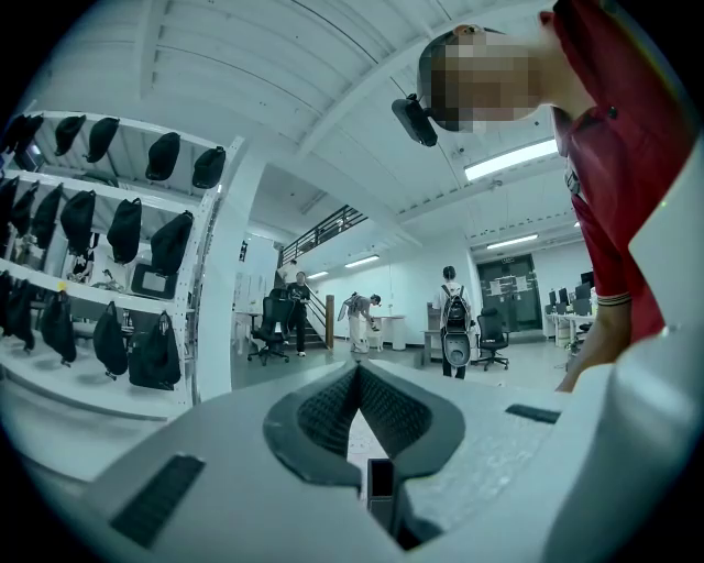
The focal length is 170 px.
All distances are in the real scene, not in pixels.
**What is the direct line distance between the point at [340, 170] and the point at [345, 310]? Reply in plain English.**
9.0 feet

**9 feet: is the point at [341, 264] farther than that from the camera? Answer yes or no.**
yes

**For the log: distance between the point at [228, 386] and the point at [496, 307]? Reply in plain English.**
roughly 21.6 feet

